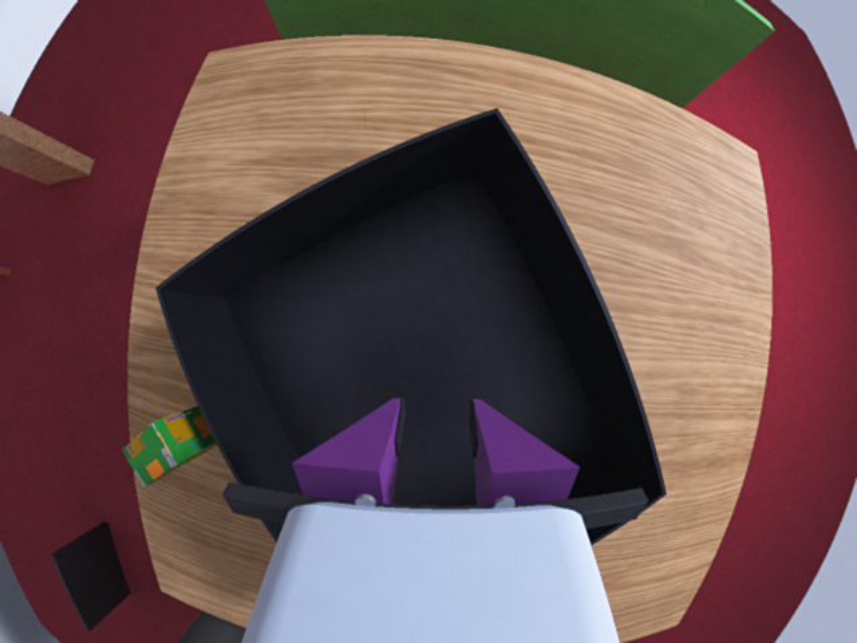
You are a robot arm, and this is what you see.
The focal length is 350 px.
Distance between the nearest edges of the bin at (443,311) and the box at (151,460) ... 2.2 centimetres
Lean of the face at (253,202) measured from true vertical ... 90°
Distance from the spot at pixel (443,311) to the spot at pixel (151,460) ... 23.2 centimetres
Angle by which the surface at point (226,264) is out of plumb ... 0°
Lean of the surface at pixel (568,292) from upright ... 0°
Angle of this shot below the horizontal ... 89°
